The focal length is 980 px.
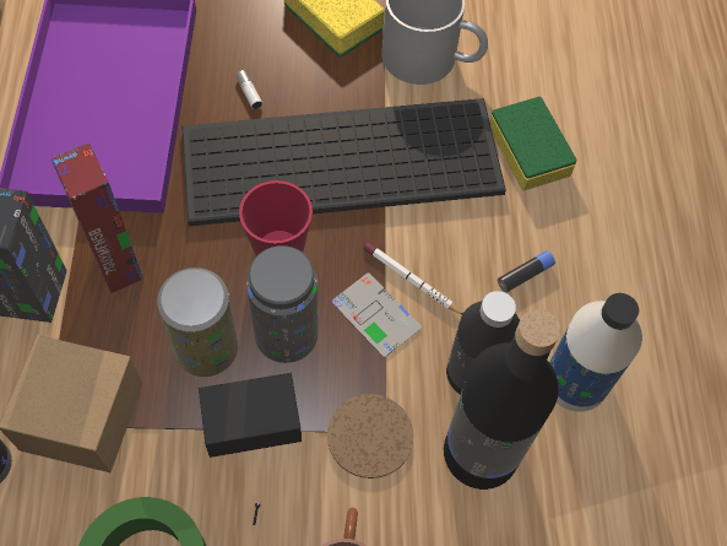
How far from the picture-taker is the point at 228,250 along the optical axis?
1070mm

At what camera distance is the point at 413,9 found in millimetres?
1193

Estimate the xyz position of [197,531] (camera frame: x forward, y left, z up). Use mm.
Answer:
(884, 150, -234)

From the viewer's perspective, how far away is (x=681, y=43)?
1.231 metres

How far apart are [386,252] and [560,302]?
19.7cm

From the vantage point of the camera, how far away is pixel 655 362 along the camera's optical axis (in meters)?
1.029

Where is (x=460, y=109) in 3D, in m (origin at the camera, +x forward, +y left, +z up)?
(1.148, -0.114, 0.192)

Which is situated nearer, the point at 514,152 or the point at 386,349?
the point at 386,349

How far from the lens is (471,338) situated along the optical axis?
2.961ft

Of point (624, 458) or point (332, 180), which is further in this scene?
point (332, 180)

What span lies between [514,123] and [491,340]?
0.335m

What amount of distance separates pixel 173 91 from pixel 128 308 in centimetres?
28.6

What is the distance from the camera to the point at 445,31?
1109 mm

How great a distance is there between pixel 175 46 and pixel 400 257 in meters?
0.394

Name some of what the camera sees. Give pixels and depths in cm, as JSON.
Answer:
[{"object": "card", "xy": [376, 314], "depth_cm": 104.0}, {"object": "mug", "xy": [426, 11], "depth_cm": 119.7}, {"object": "box", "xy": [72, 404], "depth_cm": 90.7}]

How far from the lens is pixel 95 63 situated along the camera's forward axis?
117.9 cm

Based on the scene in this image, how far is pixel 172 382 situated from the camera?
0.998 meters
